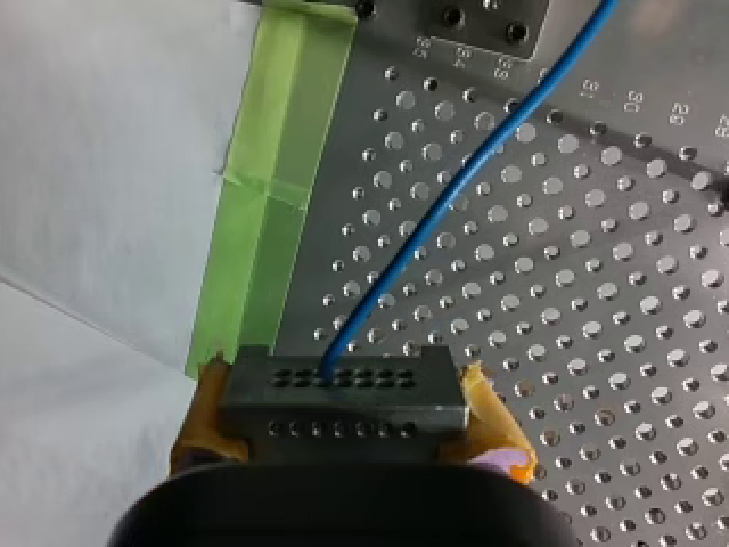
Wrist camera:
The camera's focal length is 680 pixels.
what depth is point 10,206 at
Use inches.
Roughly 16.3 in.

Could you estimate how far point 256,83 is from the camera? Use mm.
357 mm from the camera.

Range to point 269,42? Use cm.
Somewhere near 35.1 cm.

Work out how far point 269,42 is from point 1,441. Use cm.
Straight line: 32.3 cm.

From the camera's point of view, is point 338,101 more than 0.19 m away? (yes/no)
Yes

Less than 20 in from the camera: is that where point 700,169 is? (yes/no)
Yes

